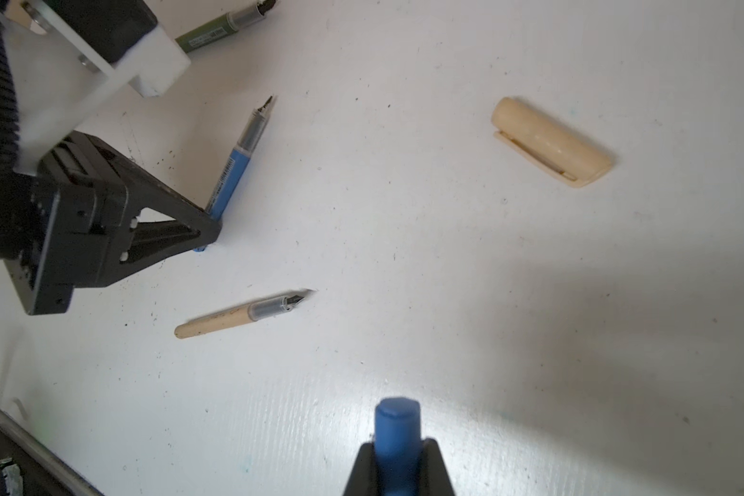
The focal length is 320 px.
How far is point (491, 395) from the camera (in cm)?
15.5
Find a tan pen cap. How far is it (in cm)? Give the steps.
Position in the image: (545, 141)
Edges: (495, 109), (599, 177)
Apparent size = √((599 - 495)² + (177 - 109)²) = 124 px
True size ≈ 5.6 cm
Distance = focal length · true size / apparent size = 320 · 5.6 / 124 = 14.5 cm
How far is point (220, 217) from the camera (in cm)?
24.4
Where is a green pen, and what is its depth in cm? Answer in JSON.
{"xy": [230, 22], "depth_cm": 24.9}
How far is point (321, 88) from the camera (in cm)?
21.5
